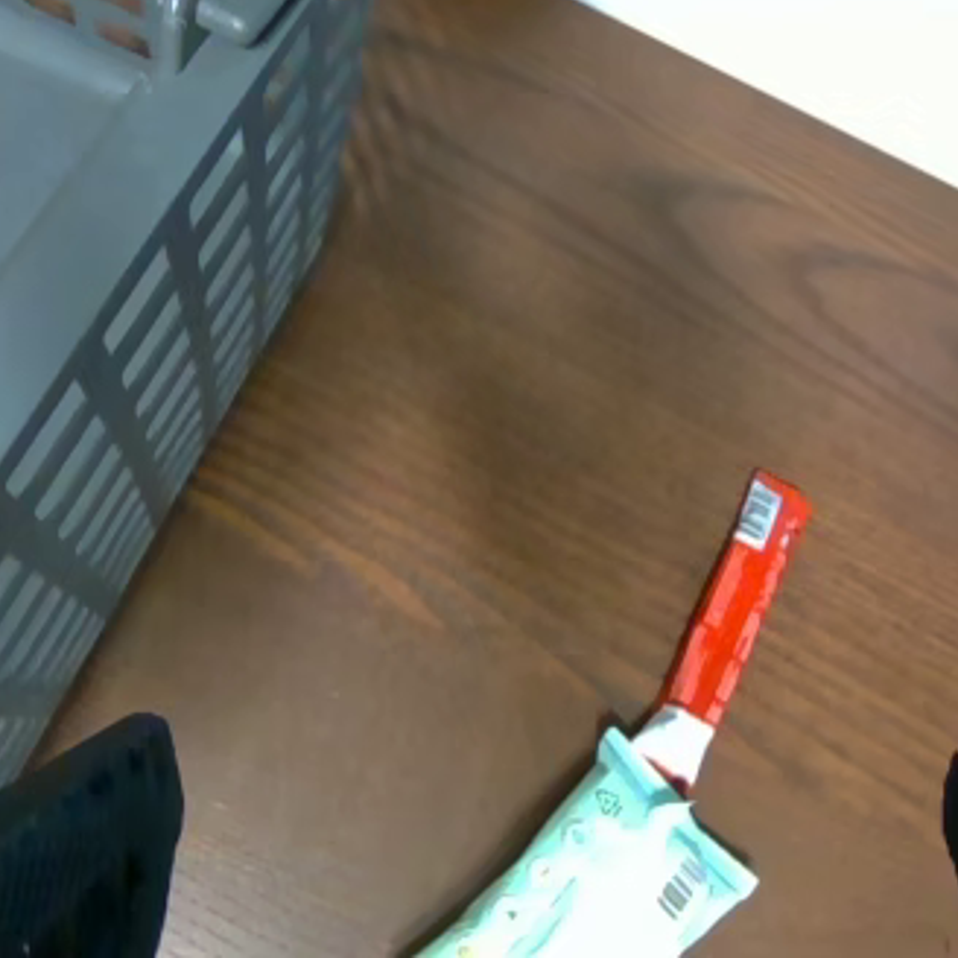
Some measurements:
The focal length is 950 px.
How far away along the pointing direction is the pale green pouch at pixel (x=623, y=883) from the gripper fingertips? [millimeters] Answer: The gripper's remaining advance to be level with the pale green pouch at pixel (x=623, y=883) is 182 mm.
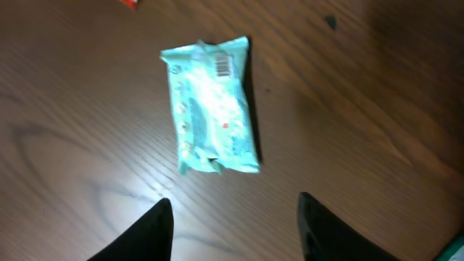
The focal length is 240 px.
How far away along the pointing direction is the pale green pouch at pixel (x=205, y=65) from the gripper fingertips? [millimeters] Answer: The gripper's remaining advance to be level with the pale green pouch at pixel (x=205, y=65) is 153 mm.
